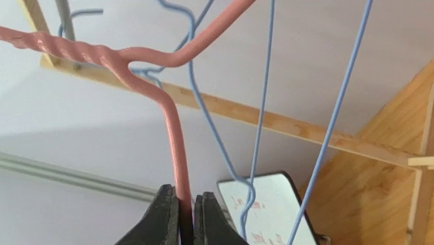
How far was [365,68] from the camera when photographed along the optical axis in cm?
77.2

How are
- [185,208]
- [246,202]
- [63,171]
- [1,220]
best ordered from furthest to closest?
[63,171]
[1,220]
[246,202]
[185,208]

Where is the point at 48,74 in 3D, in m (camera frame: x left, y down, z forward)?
(0.340, -0.095, 0.829)

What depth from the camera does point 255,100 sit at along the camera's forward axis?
850 mm

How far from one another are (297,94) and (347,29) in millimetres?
167

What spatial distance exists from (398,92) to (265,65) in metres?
0.260

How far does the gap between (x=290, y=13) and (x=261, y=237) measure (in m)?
0.500

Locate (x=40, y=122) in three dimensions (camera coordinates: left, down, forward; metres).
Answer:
(0.408, -0.001, 0.941)

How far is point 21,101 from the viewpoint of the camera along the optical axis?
893mm

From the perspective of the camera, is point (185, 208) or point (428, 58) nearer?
point (185, 208)

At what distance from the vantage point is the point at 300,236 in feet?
2.460

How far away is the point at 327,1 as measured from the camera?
2.203 ft

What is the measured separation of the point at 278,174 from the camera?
74.1cm

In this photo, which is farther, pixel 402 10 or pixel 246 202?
pixel 246 202

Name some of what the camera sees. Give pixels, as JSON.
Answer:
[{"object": "thin pink wire hanger", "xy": [76, 50]}]

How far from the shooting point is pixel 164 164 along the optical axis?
104.5cm

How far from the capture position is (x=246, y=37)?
733 mm

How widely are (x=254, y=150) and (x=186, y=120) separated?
16.9 centimetres
